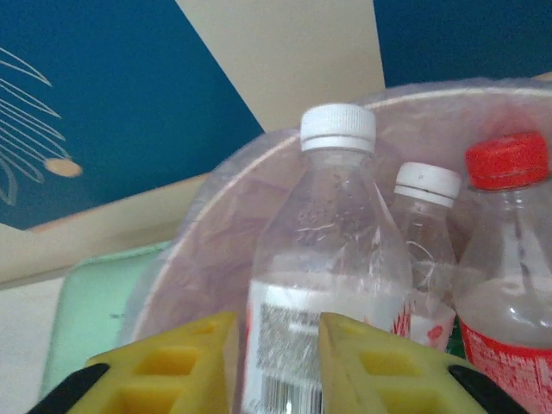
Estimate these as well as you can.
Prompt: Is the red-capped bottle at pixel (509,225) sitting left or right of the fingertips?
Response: Right.

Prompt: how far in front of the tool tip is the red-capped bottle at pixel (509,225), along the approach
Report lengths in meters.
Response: 0.061 metres.

